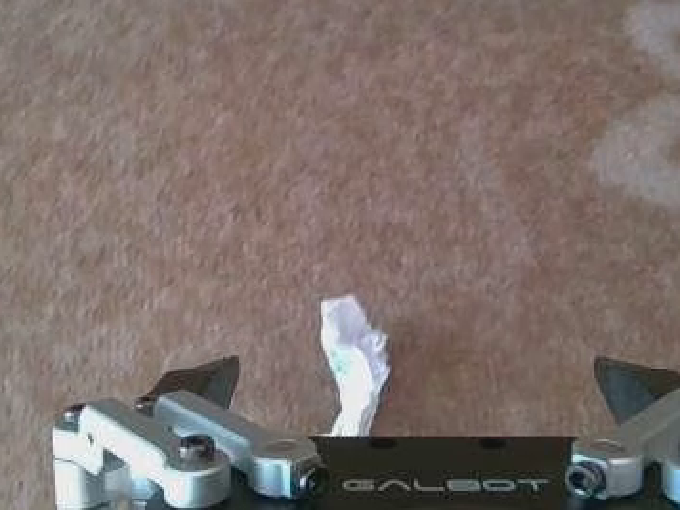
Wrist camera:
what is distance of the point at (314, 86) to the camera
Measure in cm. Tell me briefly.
The point at (314, 86) appears at a camera distance of 28.2cm.
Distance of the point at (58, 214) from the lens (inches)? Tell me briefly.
Looking through the camera, the point at (58, 214) is about 10.7in away.
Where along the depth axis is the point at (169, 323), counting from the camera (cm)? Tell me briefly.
The z-distance from the camera to the point at (169, 323) is 25.3cm.
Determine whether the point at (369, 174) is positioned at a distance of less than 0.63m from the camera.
Yes
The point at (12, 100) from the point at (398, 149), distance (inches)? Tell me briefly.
Between the point at (12, 100) and the point at (398, 149), the distance is 6.0in.
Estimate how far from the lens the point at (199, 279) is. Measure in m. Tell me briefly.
From the lens, the point at (199, 279) is about 0.257m away.
